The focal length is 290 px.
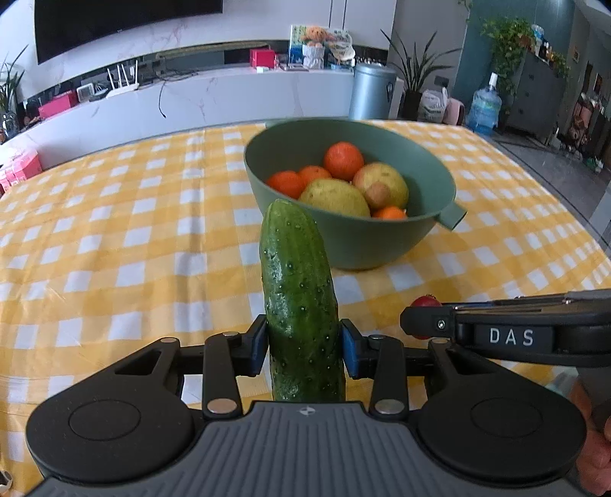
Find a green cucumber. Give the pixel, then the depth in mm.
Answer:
(298,290), 131 mm

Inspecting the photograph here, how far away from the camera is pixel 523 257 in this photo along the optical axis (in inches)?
11.38

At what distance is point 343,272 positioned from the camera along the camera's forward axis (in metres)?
0.252

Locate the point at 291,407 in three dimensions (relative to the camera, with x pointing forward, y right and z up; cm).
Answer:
(6.1, -0.4, -3.6)

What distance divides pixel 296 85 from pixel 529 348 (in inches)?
68.19

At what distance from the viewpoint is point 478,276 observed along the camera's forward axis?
26.0cm

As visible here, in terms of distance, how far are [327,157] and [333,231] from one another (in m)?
0.151

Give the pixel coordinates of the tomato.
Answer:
[426, 301]

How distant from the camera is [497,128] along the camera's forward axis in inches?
81.51

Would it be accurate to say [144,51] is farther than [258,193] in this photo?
Yes

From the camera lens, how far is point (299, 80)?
144.4cm

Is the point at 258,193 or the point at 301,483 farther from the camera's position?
the point at 258,193

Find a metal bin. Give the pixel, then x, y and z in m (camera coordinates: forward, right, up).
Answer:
(372,91), at (1.394, 0.373, 0.931)

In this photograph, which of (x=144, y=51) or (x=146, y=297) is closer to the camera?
(x=146, y=297)

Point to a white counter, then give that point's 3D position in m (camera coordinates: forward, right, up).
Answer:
(190, 103), at (1.330, -0.647, 0.851)

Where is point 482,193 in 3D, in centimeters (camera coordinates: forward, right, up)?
(38.6, 28.1, 10.0)

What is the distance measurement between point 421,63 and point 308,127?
200.0 centimetres

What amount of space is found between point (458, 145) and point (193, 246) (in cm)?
56.0

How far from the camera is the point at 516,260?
283 millimetres

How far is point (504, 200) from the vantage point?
1.259ft

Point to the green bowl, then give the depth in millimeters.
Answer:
[386,237], 195 millimeters

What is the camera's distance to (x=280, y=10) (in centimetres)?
126.7
